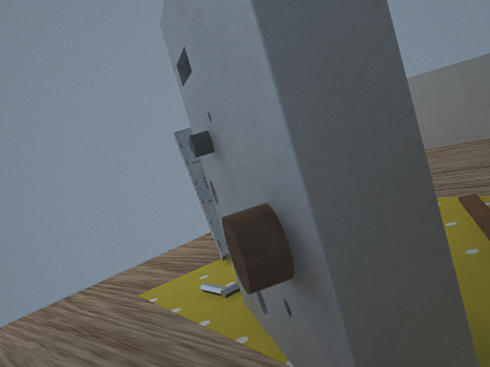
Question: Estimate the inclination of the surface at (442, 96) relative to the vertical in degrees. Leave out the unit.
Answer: 0

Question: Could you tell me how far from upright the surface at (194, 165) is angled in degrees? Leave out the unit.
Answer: 38

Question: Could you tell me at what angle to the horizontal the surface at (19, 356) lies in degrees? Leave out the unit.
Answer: 0

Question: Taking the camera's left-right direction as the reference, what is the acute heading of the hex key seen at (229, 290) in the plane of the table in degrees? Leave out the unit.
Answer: 55

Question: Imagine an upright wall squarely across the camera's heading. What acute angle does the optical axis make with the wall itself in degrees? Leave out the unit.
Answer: 84

